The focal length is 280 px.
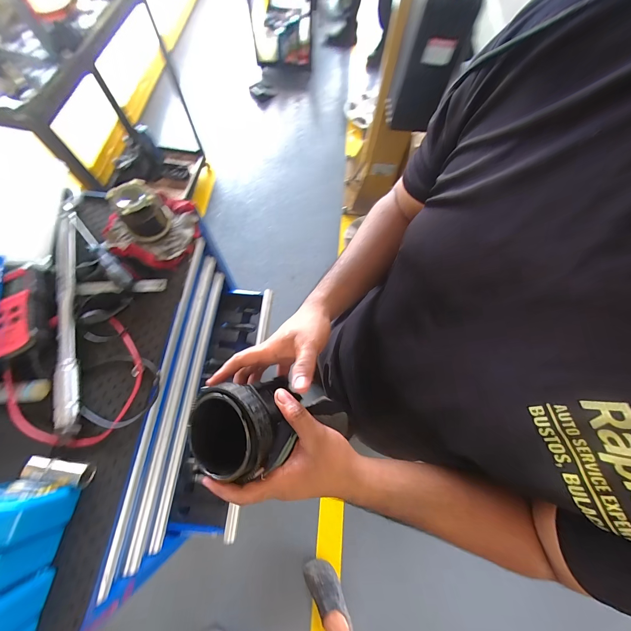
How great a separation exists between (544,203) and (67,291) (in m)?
0.620

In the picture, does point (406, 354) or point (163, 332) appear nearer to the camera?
point (406, 354)

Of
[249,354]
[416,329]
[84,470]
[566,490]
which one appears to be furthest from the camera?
[84,470]

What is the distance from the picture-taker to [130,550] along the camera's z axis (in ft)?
1.571

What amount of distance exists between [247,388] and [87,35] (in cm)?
156.8

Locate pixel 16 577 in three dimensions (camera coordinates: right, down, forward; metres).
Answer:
(-0.338, 0.296, 0.315)

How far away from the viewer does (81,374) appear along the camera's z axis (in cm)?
42.1

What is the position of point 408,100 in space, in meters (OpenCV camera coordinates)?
(0.372, -0.857, 1.112)

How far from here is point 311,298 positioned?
36.9cm

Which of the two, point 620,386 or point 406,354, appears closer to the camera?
point 620,386

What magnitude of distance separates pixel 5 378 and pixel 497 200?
25.99 inches

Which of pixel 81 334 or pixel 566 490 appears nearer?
pixel 566 490

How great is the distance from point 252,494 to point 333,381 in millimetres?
272

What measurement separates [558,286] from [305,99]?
275.6cm

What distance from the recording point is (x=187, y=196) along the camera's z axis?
70.47 inches

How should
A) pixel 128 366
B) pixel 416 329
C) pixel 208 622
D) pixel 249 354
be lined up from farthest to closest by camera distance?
pixel 208 622 > pixel 128 366 > pixel 249 354 > pixel 416 329

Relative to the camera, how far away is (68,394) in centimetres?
40.2

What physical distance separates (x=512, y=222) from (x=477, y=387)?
0.132 metres

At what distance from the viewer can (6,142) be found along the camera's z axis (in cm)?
87.1

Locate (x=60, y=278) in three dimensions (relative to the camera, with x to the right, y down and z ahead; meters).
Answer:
(-0.425, -0.062, 0.465)

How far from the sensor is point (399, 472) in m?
0.309

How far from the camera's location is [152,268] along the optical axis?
0.490 meters

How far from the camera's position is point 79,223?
1.637 feet
